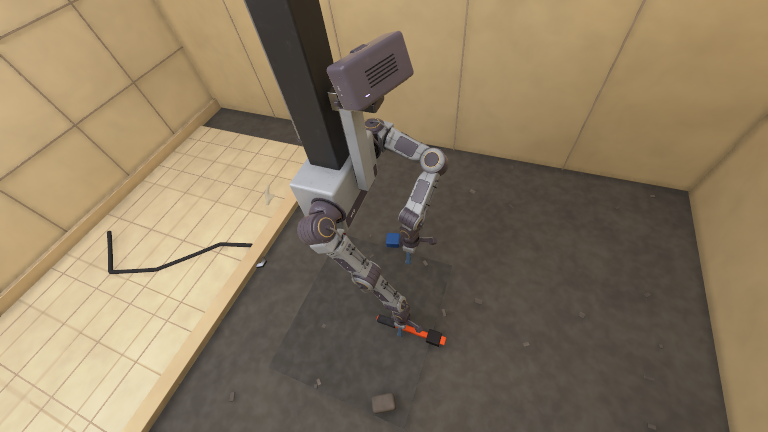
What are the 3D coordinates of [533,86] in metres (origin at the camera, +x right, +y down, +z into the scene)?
(0.738, -0.639, 1.593)

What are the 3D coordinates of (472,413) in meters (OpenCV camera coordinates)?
(0.341, 0.761, 1.244)

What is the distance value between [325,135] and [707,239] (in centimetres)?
179.4

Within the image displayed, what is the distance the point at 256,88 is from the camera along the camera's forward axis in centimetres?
233.1

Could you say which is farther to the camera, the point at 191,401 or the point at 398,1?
the point at 398,1

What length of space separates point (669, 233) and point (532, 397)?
109.8cm

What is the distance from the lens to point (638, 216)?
1.674 meters

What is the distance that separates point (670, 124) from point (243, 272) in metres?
2.183

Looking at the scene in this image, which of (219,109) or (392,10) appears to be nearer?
(392,10)

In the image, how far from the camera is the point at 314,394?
133.9 cm

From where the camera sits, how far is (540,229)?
66.48 inches

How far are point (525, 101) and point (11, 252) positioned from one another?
280.2 cm

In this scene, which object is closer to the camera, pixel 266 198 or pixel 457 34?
pixel 457 34

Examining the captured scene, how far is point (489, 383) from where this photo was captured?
51.09 inches

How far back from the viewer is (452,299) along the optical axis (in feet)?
4.975

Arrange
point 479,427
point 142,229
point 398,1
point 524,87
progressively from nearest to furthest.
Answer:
point 479,427
point 398,1
point 524,87
point 142,229

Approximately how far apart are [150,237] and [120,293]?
0.348 m

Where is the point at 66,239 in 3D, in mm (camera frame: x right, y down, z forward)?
(-1852, 137, 1884)

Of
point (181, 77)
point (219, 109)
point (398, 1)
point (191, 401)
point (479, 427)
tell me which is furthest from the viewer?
point (219, 109)

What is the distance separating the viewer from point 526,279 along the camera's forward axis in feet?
5.042

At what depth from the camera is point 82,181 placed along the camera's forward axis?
75.42 inches

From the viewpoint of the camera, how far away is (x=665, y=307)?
139.9 centimetres

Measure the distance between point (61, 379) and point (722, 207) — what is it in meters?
3.085
